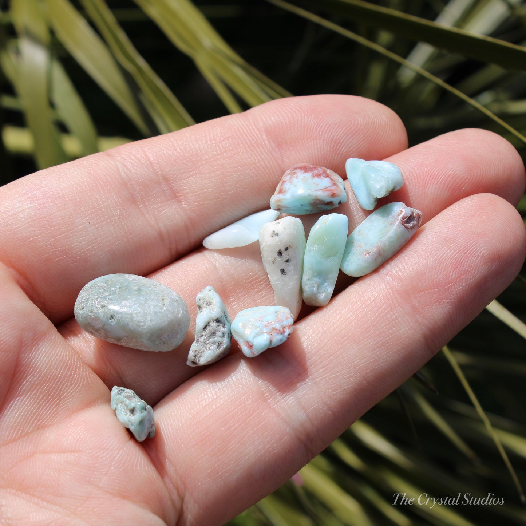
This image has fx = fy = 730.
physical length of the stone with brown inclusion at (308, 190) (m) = 0.015
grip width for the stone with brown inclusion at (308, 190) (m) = 0.010
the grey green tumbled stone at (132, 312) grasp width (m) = 0.013
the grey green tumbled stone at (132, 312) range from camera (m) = 0.133
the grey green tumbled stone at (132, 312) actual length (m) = 0.021
